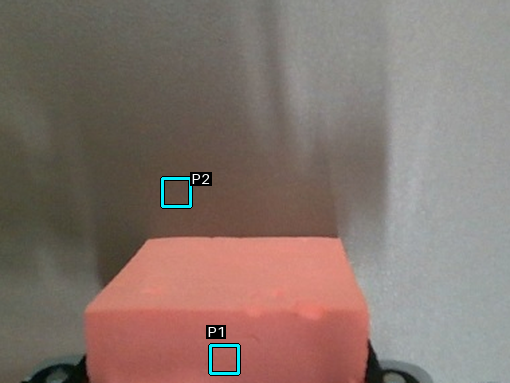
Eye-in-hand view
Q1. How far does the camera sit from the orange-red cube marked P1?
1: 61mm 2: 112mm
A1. 2

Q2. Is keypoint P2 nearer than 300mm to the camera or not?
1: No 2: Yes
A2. 2

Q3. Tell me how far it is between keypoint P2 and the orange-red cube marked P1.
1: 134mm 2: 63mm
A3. 2

